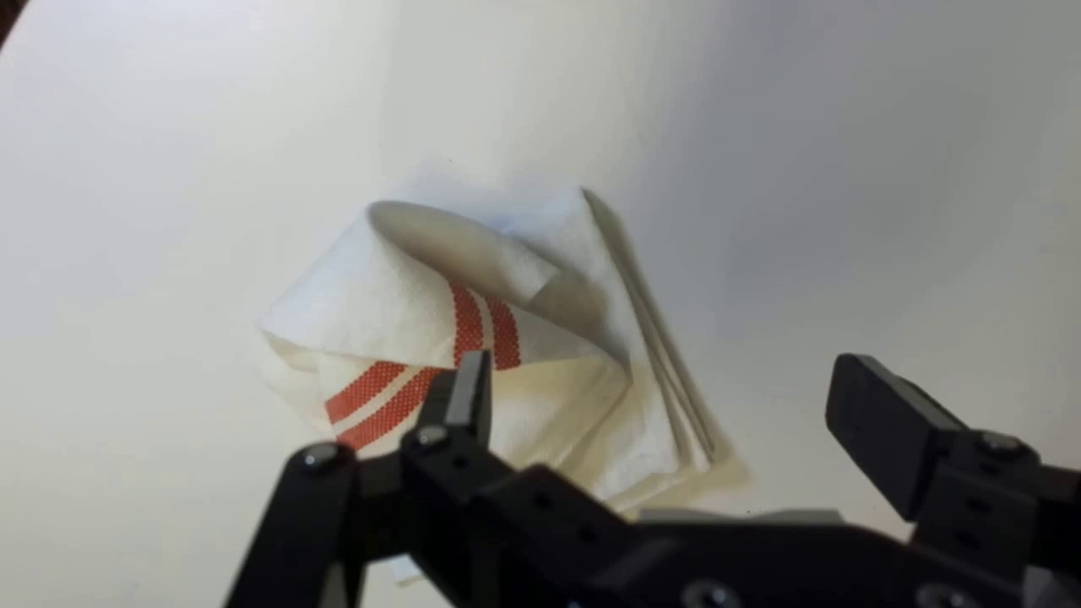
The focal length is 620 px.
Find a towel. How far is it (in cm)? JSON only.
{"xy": [433, 285], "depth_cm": 21.0}
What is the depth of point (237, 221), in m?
0.28
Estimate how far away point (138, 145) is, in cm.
27.9
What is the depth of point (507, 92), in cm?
24.8
